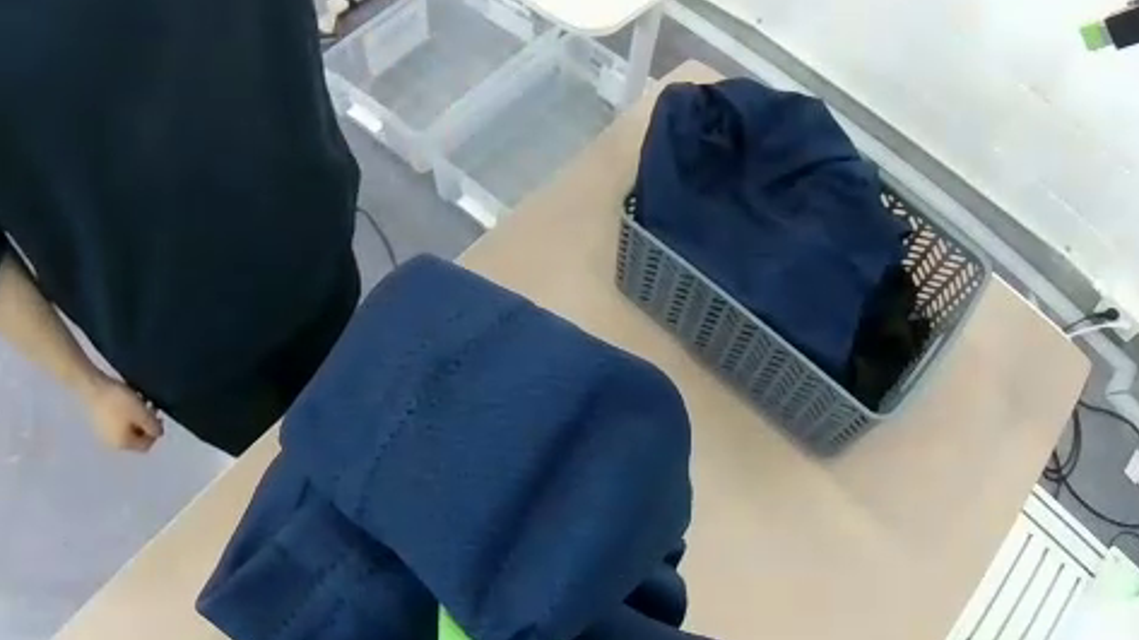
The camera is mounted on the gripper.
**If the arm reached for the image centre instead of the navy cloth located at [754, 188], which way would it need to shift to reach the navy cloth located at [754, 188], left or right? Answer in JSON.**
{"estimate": "right"}

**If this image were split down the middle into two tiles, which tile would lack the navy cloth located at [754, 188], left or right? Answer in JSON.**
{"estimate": "left"}

